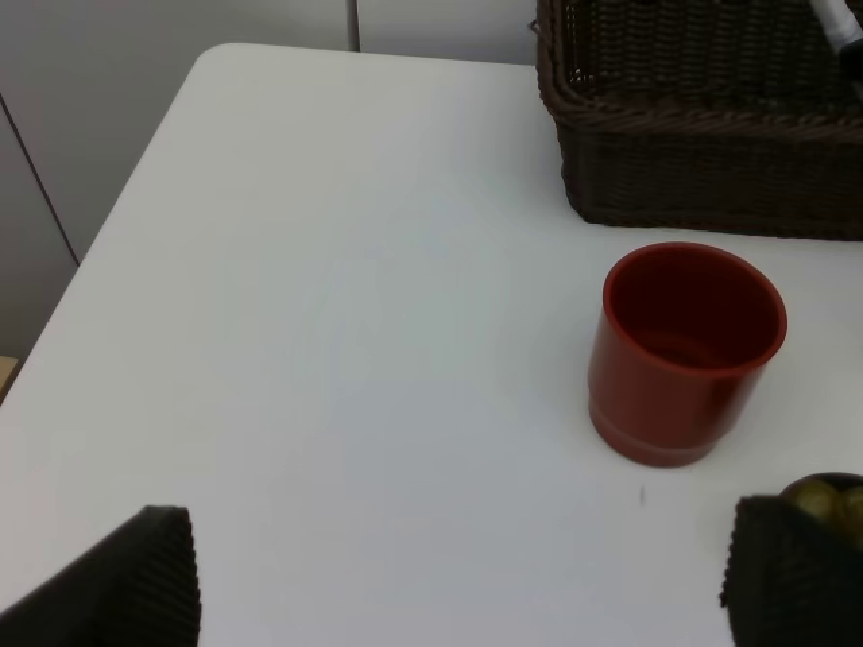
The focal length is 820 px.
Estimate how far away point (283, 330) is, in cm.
45.8
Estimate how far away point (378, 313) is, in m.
0.468
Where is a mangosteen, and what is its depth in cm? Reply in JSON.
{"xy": [831, 500], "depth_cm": 34.4}
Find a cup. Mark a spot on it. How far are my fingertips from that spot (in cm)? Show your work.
Where the fingertips would meet: pixel (461, 527), depth ≈ 12.4 cm
Cup: pixel (688, 349), depth ≈ 43.4 cm
Ahead = object depth - fingertip depth = 43.4 - 12.4 = 31.0 cm
Right of the fingertips ≈ 12.8 cm
Down from the fingertips ≈ -1.9 cm
Straight-line distance = sqrt(ahead^2 + right^2 + down^2) = sqrt(31.0^2 + 12.8^2 + (-1.9)^2) = 33.6 cm
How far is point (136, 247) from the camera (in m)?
0.495
